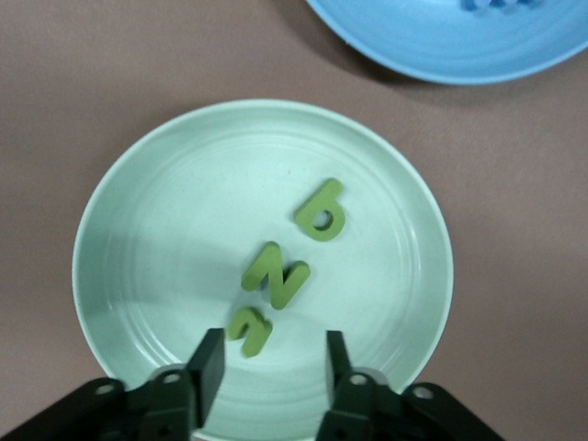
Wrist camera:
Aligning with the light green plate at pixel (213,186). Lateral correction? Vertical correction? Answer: 1.3 in left; 3.2 in up
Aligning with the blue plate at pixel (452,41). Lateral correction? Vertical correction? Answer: 3.5 in right; 6.0 in up
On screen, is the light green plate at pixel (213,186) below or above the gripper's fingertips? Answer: Above
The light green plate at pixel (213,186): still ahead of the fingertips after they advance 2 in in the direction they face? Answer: No
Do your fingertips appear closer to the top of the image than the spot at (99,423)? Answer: Yes
